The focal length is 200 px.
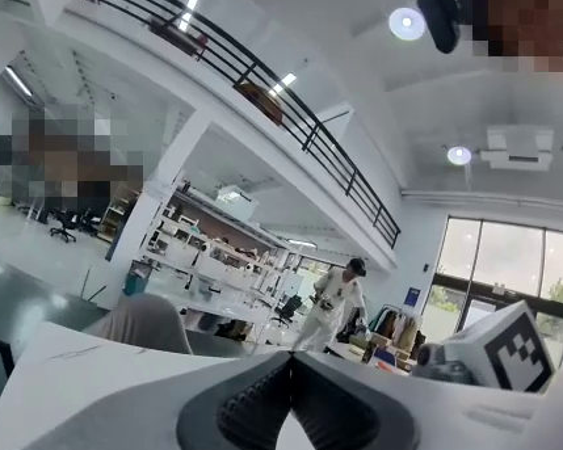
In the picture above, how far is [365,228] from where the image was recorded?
3786 millimetres

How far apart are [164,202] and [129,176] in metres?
5.48

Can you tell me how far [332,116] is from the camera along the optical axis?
4.46m

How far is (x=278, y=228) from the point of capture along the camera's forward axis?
6069 mm

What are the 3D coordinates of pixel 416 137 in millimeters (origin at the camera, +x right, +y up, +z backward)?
(3413, 2402, -4390)

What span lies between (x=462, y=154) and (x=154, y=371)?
214.30 inches

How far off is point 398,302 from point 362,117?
4.41 metres

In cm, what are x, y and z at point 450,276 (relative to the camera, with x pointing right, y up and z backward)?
(411.5, -111.2, -374.6)

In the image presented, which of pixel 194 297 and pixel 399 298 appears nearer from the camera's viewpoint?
pixel 194 297

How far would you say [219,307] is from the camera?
8.264 feet

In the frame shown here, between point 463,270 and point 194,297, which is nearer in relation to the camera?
point 194,297

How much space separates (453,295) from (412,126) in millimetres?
4262

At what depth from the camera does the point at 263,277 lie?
2987 mm

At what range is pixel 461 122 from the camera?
3.34m

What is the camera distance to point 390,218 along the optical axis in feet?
15.43

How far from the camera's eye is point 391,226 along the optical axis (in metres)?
4.92

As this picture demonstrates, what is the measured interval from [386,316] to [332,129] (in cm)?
444.0

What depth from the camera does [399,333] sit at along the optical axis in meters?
3.46

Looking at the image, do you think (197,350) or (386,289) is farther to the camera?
(386,289)

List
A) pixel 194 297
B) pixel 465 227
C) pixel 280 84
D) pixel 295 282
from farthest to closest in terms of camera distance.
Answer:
pixel 295 282, pixel 465 227, pixel 280 84, pixel 194 297

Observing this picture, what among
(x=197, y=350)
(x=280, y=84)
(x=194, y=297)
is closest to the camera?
(x=197, y=350)

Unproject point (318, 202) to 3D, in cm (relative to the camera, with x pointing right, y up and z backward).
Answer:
(57.2, 35.9, -309.9)

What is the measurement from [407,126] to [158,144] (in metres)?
5.76
